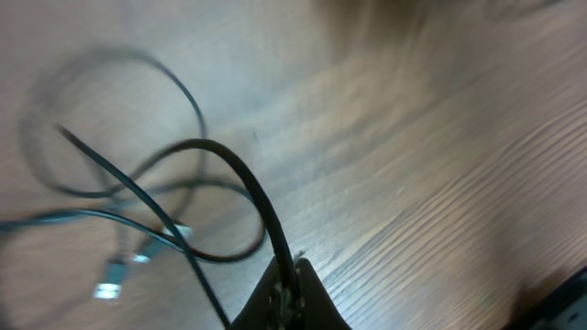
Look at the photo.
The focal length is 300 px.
> I want to know how far point (x=377, y=16) is from the camera. Use centimeters. Digits only.
29.9
> Is point (x=246, y=160) in excess of 50 cm from the lens? True or false?
False.
> Camera-to-point (x=99, y=251) range in centimeters? Digits only.
25.0
> In this image, which is closer: point (x=67, y=232) or point (x=384, y=91)?
point (x=67, y=232)
> Not the pixel distance, the real one: how far is point (x=246, y=160) from point (x=172, y=202) in centimeters? Digits only.
7.4
> Tell me if point (x=172, y=202) is nearer to the camera than 10 cm. True or false?
False.
